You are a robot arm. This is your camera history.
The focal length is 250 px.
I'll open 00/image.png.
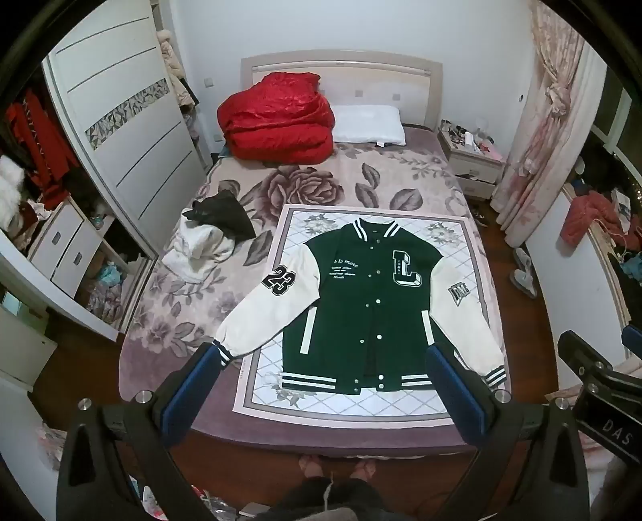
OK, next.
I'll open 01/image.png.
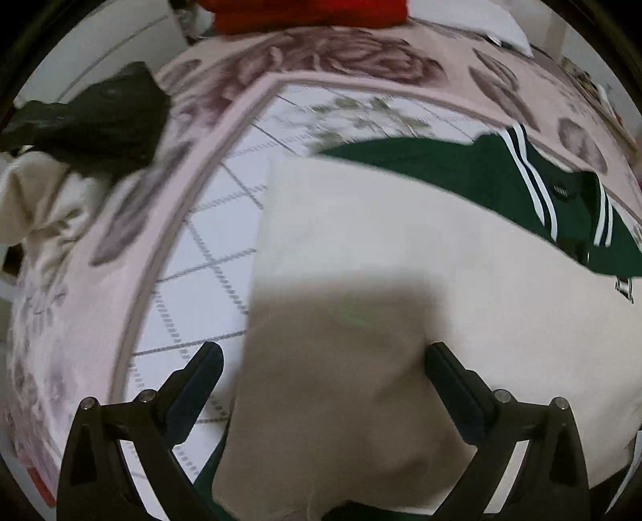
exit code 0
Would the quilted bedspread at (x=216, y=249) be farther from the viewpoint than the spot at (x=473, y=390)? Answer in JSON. {"estimate": true}
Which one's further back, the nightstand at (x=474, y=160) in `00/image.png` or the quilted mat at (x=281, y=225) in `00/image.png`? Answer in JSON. {"estimate": "nightstand"}
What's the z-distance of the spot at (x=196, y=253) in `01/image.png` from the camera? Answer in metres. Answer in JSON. {"estimate_m": 0.20}
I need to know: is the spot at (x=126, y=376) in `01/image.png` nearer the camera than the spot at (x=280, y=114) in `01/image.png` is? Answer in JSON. {"estimate": true}
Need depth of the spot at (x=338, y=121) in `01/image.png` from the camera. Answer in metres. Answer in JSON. {"estimate_m": 0.26}
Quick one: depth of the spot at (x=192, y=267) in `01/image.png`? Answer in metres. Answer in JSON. {"estimate_m": 0.20}
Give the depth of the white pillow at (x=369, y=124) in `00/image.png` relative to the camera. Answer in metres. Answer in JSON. {"estimate_m": 1.41}
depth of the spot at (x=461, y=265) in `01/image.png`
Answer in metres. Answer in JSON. {"estimate_m": 0.14}
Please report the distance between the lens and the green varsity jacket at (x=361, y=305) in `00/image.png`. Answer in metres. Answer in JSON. {"estimate_m": 0.90}
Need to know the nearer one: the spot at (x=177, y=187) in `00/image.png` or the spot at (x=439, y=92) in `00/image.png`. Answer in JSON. {"estimate": "spot at (x=439, y=92) in `00/image.png`"}
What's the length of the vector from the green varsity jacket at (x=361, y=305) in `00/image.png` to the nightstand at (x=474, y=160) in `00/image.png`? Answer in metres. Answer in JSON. {"estimate_m": 1.49}
